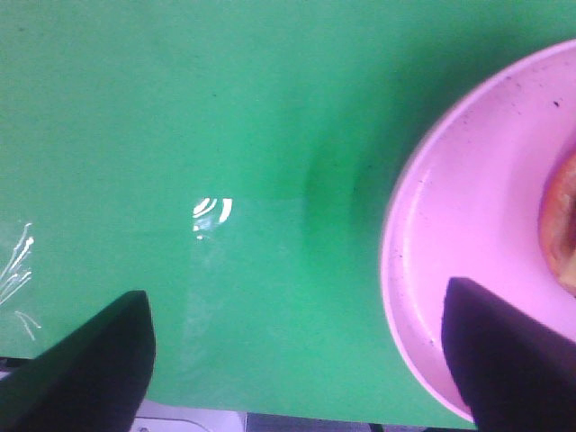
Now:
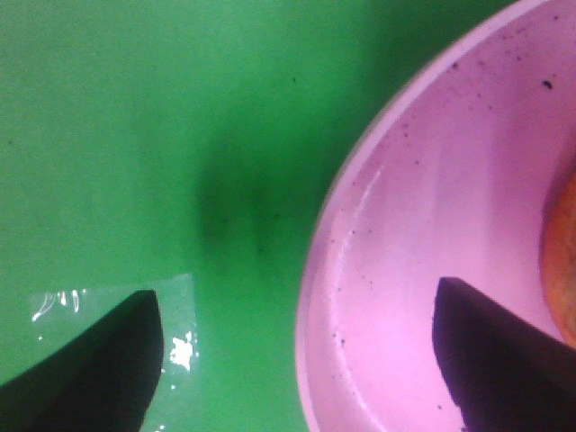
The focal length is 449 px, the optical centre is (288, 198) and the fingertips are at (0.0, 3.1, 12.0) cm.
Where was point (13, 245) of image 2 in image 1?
[198, 162]
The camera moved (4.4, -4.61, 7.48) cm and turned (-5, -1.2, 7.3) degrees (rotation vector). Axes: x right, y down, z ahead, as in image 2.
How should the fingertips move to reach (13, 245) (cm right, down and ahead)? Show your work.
In image 1: (198, 162)
Lens distortion: small
With the camera's turn undone = (198, 162) rotated by (5, 1.2, -7.3) degrees = (201, 134)
Disparity in x = 201 - 13 = 188 px
Pixels from centre = 201 - 288 = -87 px
Depth = (focal length * move right - pixels from centre * move ahead) / disparity = (449 * 4.4 - (-87) * 7.48) / 188 = (1975.6 - (-650.76)) / 188 = 2626.36 / 188 = 14.0 cm
Right of the camera = (x - centre x) * depth / focal length = (13 - 288) * 14.0 / 449 = -8.6 cm
Down from the camera = (y - centre y) * depth / focal length = (245 - 198) * 14.0 / 449 = 1.5 cm
Offset = (right, down, depth) - fingertips = (-8.6, 1.5, 14.0) - (0.0, 3.1, 12.0) = (-8.6, -1.6, 2.0) cm
Is that point where the fingertips would close? no
